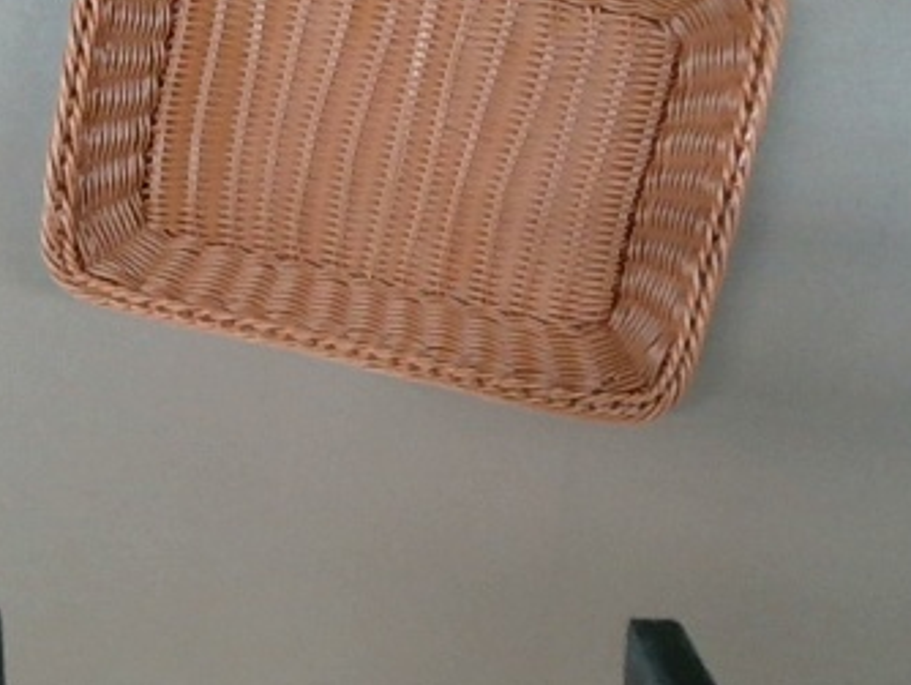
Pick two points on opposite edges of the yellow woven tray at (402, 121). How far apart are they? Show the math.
Physical size ≈ 34.2 cm
Edge pixels: (72, 43), (741, 201)
Size in the image = √((741 − 72)² + (201 − 43)²) = 687 px
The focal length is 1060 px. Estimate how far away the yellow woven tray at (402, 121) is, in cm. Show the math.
Depth = focal length × physical size / size in the image = 1060 × 34.2 / 687 = 52.8 cm
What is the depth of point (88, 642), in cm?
64.9
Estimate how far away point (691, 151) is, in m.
0.552
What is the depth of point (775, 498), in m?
0.618
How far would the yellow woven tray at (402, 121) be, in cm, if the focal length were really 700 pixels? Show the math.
Depth = focal length × physical size / size in the image = 700 × 34.2 / 687 = 34.8 cm
